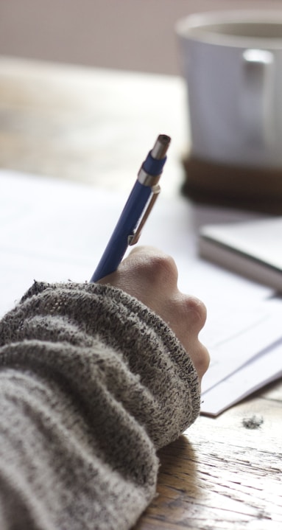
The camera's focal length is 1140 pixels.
(1) closer to camera: the pen clip or the mug handle?
Solution: I'd say the pen clip.
(2) Work out how far the blue ballpoint pen is from the camera's viewpoint. Measure in m.
Solution: Approximately 0.53 meters.
(3) Depth reading at the point at (x=208, y=261)? Measure in m.
Solution: Around 0.75 meters.
(4) Tell me the distance from the viewpoint to the point at (x=240, y=437). Measure in m.
Solution: The depth is 0.54 meters.
(5) When you look at this photo, can you tell me which of the two, the point at (x=186, y=368) or the point at (x=275, y=300), is positioned farther away from the camera that took it?
Solution: The farther one is the point at (x=275, y=300).
